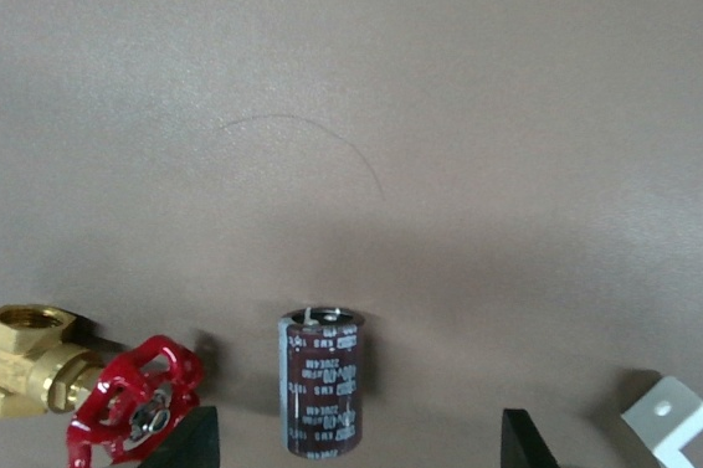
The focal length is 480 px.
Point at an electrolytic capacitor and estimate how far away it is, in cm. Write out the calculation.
Pixel: (321, 381)
Edges: (321, 307), (321, 458)
Size in the image = 458 - 307 = 151 px
Physical size ≈ 5.2 cm
Depth = focal length × physical size / size in the image = 480 × 5.2 / 151 = 16.5 cm
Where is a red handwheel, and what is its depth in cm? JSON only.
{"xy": [124, 405], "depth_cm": 14.6}
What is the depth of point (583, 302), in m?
0.185
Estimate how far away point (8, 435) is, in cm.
19.1
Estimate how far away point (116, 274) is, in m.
0.183
